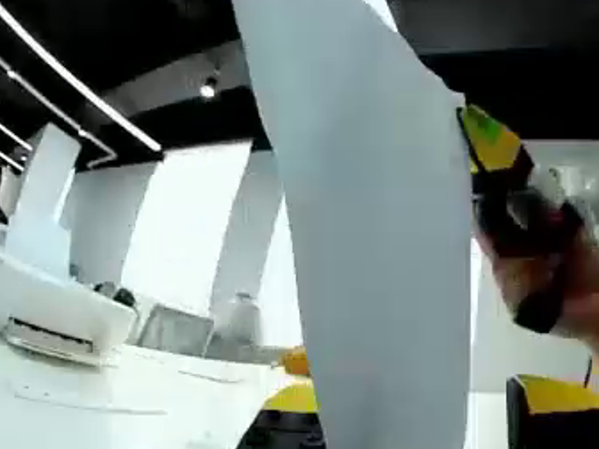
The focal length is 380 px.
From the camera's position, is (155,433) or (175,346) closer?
(155,433)

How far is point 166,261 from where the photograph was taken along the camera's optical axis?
3.991 metres

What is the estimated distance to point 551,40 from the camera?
1827mm

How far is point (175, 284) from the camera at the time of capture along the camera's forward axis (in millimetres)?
3791

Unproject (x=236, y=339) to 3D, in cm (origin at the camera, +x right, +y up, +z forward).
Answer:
(-46.5, -76.4, 246.5)

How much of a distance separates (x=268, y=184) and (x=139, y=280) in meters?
2.038

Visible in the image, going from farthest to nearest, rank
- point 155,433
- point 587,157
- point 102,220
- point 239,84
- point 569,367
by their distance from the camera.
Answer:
point 102,220 → point 239,84 → point 587,157 → point 569,367 → point 155,433

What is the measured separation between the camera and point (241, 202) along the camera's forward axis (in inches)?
143.54

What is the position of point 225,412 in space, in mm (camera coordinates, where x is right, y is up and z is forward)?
(-179, -380, 705)

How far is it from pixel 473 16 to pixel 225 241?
281.5cm

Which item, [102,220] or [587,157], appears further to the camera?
[102,220]

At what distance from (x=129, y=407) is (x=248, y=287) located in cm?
269.2

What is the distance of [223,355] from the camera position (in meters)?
2.439

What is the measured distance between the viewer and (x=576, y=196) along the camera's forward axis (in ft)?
0.797

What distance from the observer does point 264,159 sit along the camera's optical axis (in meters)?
3.693

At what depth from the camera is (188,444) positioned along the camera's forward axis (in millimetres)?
465

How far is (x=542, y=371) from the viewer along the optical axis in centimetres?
182.5

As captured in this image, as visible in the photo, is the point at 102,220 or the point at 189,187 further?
the point at 102,220

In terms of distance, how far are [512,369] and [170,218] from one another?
3741mm

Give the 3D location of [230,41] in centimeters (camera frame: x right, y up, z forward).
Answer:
(-63.6, 140.6, 273.8)

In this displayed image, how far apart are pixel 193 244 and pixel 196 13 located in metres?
2.207

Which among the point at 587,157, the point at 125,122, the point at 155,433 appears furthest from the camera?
the point at 125,122

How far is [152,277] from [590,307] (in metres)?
4.321
